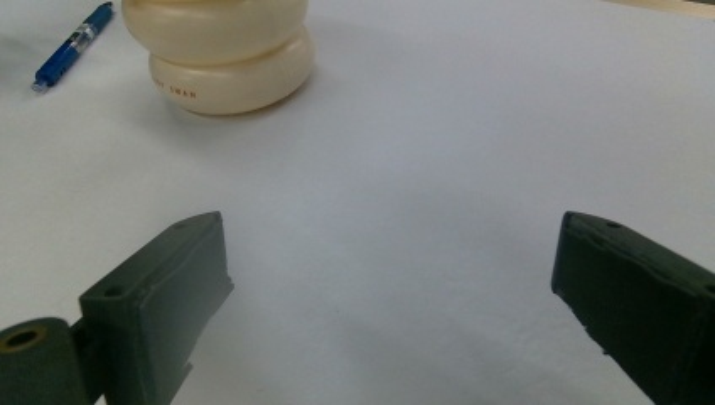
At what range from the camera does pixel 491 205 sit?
0.543 ft

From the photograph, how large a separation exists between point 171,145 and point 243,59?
0.206 feet

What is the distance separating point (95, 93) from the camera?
0.813 ft

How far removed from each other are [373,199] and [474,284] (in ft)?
0.19

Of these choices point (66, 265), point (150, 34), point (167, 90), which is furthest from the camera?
point (167, 90)

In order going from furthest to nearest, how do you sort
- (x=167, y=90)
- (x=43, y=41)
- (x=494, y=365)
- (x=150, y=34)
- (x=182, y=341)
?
(x=43, y=41) > (x=167, y=90) > (x=150, y=34) > (x=494, y=365) > (x=182, y=341)

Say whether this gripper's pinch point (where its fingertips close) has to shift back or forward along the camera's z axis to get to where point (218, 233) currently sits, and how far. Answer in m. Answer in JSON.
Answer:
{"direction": "back", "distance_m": 0.025}

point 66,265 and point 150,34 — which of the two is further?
point 150,34

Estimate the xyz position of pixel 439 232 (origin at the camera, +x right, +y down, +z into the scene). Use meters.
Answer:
(0.035, 0.013, 0.157)

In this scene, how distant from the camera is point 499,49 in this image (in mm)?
263

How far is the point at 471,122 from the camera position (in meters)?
0.21

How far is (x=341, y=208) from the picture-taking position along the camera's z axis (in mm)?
168

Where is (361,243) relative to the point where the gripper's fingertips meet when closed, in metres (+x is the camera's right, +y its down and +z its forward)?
(-0.007, 0.011, 0.042)

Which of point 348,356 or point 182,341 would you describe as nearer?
point 182,341

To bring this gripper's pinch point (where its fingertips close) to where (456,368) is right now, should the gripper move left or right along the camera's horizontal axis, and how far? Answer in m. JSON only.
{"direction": "right", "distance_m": 0.024}

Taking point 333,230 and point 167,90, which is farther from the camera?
point 167,90

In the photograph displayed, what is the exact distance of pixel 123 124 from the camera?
0.728 ft

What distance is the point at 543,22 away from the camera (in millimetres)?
289

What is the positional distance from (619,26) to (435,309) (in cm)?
28.6

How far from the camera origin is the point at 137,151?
203mm

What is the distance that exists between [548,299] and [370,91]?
0.517 feet

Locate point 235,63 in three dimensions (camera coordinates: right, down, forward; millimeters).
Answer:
(-65, -74, 196)

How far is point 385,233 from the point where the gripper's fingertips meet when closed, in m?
0.05

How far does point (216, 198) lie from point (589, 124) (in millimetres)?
202

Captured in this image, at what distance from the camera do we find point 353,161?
189mm

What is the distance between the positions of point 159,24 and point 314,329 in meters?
0.16

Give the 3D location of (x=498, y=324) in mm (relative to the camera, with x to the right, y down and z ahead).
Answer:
(50, 43, 128)
